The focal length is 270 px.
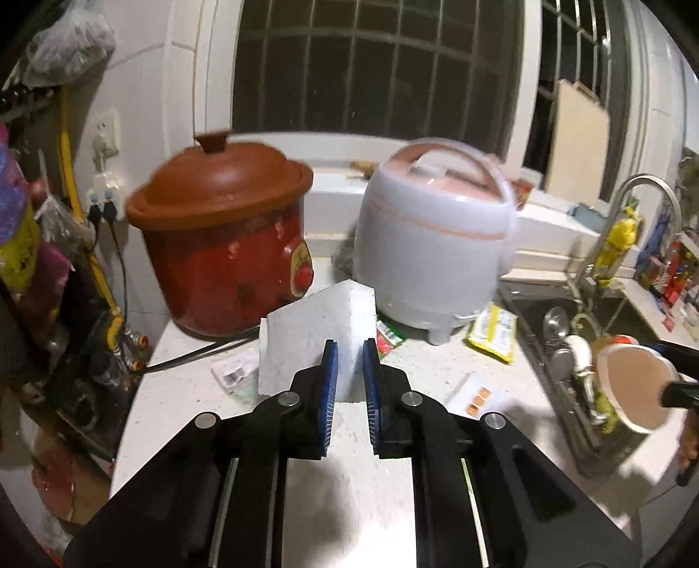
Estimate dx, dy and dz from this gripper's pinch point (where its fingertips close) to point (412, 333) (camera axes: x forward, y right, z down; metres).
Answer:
(0.226, 0.083, 0.032)

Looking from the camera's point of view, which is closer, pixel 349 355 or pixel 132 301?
pixel 349 355

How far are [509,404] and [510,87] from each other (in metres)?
0.645

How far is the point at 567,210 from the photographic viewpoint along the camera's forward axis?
588 millimetres

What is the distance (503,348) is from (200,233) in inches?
15.37

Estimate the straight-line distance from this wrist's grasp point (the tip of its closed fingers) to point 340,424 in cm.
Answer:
15.3

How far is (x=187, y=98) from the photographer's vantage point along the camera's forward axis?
347mm

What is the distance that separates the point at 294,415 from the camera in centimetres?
7.3

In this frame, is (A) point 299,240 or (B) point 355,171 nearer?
(A) point 299,240

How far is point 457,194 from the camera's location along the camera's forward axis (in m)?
0.240

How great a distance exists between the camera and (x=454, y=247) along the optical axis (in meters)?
0.255

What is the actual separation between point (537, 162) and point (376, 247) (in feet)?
2.099

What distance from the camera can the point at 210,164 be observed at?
0.219 metres

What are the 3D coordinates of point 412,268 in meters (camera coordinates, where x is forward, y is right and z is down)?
(0.284, 0.065, -0.018)

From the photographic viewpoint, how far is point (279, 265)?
274mm

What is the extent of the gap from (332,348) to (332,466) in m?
0.162

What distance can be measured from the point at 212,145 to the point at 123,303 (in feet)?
1.765

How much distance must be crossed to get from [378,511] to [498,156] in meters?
0.690

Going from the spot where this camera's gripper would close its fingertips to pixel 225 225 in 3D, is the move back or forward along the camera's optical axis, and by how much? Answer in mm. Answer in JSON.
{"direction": "forward", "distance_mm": 83}

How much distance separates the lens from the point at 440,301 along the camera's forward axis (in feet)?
0.961

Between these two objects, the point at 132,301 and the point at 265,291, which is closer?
the point at 265,291

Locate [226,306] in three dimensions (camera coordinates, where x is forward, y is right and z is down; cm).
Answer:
(26.5, -13.3, 2.4)

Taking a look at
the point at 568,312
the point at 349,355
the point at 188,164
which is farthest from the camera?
the point at 568,312

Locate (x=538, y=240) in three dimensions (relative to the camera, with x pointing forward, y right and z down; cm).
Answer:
(51.2, 43.6, -10.4)

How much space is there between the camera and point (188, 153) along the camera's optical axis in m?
0.239

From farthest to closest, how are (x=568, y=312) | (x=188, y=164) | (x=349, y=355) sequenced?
1. (x=568, y=312)
2. (x=188, y=164)
3. (x=349, y=355)

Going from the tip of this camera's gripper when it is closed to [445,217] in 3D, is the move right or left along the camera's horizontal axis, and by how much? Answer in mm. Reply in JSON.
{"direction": "right", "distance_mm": 91}
